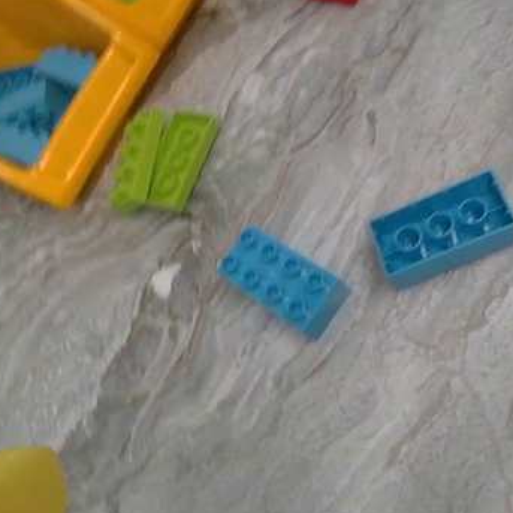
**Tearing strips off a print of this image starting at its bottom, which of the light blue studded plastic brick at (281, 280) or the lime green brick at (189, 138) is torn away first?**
The light blue studded plastic brick.

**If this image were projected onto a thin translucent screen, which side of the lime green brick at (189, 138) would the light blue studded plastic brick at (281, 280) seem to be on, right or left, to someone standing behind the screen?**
Left.

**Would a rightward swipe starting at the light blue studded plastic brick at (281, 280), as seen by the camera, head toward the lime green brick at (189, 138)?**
No.

